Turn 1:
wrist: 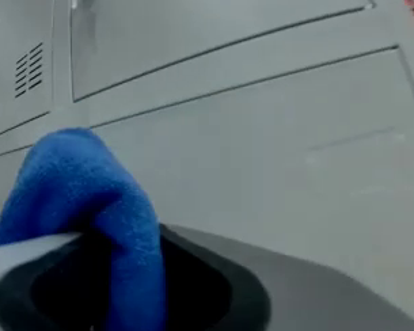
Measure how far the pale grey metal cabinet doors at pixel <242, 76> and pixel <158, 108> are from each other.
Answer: 6.1 centimeters
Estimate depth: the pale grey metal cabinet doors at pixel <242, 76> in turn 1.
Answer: 12.8 centimeters
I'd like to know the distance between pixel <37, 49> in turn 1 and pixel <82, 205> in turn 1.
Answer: 23.7 centimeters
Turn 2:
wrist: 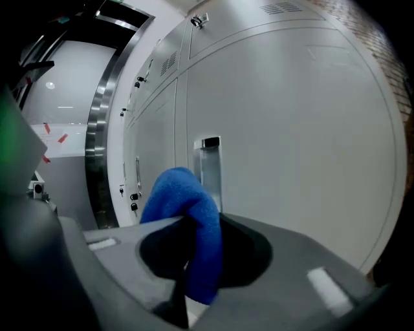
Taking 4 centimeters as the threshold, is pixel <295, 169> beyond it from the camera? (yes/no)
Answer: yes
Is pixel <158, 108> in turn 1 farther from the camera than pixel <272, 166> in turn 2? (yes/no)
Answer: yes
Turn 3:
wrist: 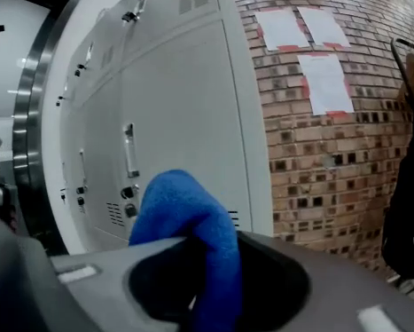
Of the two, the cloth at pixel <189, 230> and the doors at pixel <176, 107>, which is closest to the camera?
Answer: the cloth
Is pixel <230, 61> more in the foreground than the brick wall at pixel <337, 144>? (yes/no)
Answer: yes
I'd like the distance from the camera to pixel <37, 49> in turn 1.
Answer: 16.5 centimeters
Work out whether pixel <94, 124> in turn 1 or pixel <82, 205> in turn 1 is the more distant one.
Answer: pixel <94, 124> in turn 1
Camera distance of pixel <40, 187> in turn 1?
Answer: 7.0 centimeters
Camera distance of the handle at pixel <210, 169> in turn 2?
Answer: 12.4 centimeters
